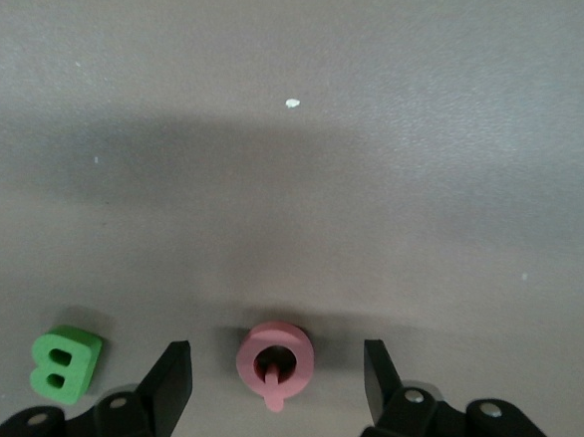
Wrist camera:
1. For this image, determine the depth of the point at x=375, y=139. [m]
0.150
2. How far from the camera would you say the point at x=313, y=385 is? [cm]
17.3
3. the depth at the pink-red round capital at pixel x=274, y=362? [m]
0.168
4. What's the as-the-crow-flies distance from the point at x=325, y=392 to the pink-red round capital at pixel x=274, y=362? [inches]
1.1
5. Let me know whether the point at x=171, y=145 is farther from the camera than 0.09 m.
yes
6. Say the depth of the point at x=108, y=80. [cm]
15.0
